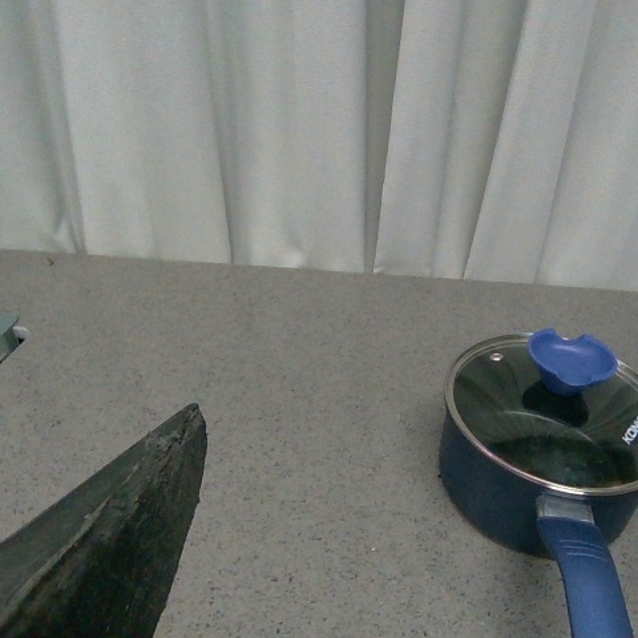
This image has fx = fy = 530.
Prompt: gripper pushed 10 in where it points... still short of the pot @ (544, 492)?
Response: no

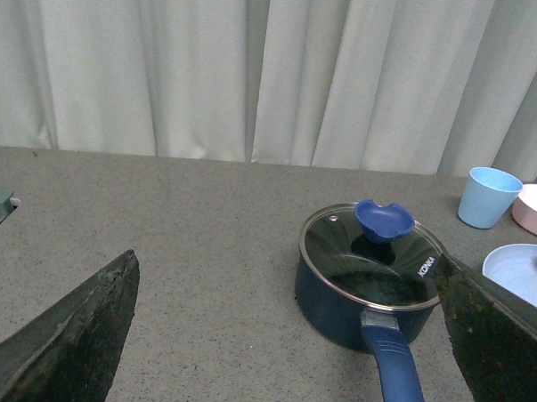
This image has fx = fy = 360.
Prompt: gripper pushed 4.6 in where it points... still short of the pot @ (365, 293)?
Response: yes

